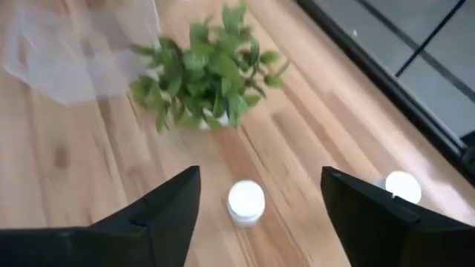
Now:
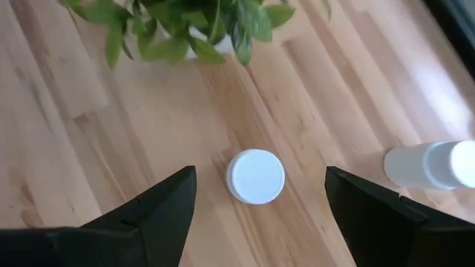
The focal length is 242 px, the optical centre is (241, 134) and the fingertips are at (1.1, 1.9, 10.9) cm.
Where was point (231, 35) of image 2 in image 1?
[226, 111]
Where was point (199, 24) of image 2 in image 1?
[208, 106]
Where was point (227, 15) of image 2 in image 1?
[223, 101]
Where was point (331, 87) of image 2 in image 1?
[308, 144]
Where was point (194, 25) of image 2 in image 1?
[206, 107]
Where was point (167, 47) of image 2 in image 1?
[190, 121]
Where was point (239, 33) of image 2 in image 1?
[230, 110]
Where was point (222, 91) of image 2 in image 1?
[227, 149]
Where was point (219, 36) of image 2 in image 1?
[219, 112]
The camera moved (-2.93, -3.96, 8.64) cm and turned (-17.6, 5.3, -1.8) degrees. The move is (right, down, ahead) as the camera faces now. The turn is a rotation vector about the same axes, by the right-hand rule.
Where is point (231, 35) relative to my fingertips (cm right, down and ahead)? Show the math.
In image 1: (226, 111)
Lens distortion: small
With the camera's turn undone = (226, 111) rotated by (17.6, -5.3, 1.8) degrees = (203, 29)
Disparity in x = 203 - 231 = -28 px
Pixels from centre = 203 - 241 = -38 px
Depth = (focal length * move right - pixels from centre * move ahead) / disparity = (242 * (-2.93) - (-38) * 8.64) / (-28) = (-709.06 - (-328.32)) / (-28) = -380.74 / (-28) = 13.6 cm
Right of the camera = (x - centre x) * depth / focal length = (231 - 241) * 13.6 / 242 = -0.6 cm
Down from the camera = (y - centre y) * depth / focal length = (35 - 134) * 13.6 / 242 = -5.6 cm
From the fingertips = (right, down, depth) - fingertips = (-0.6, -5.6, 13.6) - (1.1, 1.9, 10.9) = (-1.7, -7.5, 2.7) cm
Would the fingertips close on that exact spot? no
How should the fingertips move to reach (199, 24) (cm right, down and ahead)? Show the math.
In image 1: (208, 106)
Lens distortion: small
With the camera's turn undone = (208, 106) rotated by (17.6, -5.3, 1.8) degrees = (183, 22)
Disparity in x = 183 - 199 = -16 px
Pixels from centre = 183 - 241 = -58 px
Depth = (focal length * move right - pixels from centre * move ahead) / disparity = (242 * (-2.93) - (-58) * 8.64) / (-16) = (-709.06 - (-501.12)) / (-16) = -207.94 / (-16) = 13.0 cm
Right of the camera = (x - centre x) * depth / focal length = (199 - 241) * 13.0 / 242 = -2.3 cm
Down from the camera = (y - centre y) * depth / focal length = (24 - 134) * 13.0 / 242 = -5.9 cm
From the fingertips = (right, down, depth) - fingertips = (-2.3, -5.9, 13.0) - (1.1, 1.9, 10.9) = (-3.4, -7.8, 2.1) cm
Would the fingertips close on that exact spot? no
